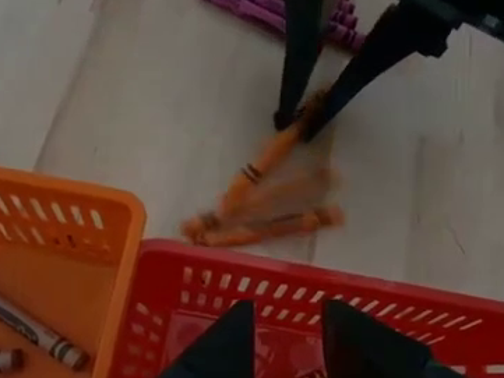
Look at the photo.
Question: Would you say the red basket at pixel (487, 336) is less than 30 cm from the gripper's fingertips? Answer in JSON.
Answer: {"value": true}

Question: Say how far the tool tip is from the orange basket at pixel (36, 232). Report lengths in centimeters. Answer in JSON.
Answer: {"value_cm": 12.5}

